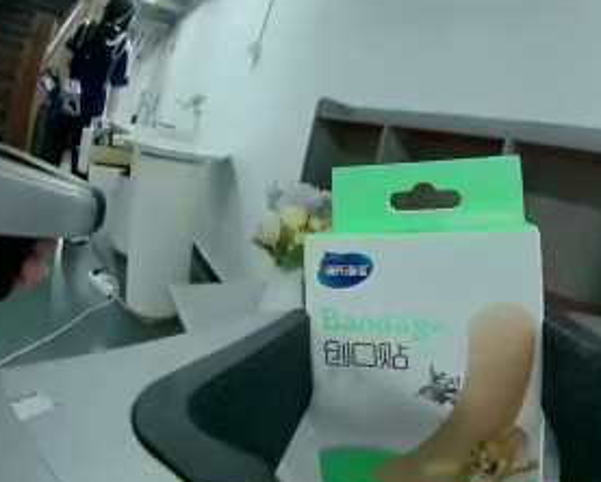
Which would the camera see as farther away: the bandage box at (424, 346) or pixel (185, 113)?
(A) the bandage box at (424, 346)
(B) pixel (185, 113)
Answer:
(B) pixel (185, 113)
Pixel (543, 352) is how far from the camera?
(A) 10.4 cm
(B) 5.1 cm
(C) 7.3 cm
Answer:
(C) 7.3 cm
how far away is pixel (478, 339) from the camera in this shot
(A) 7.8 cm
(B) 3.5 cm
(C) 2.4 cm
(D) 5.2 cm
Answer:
(A) 7.8 cm
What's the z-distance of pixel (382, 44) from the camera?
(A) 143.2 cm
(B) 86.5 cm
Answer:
(B) 86.5 cm
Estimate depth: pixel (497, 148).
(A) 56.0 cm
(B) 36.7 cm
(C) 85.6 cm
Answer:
(A) 56.0 cm
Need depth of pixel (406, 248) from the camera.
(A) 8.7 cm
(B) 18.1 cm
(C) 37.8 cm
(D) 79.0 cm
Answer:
(A) 8.7 cm
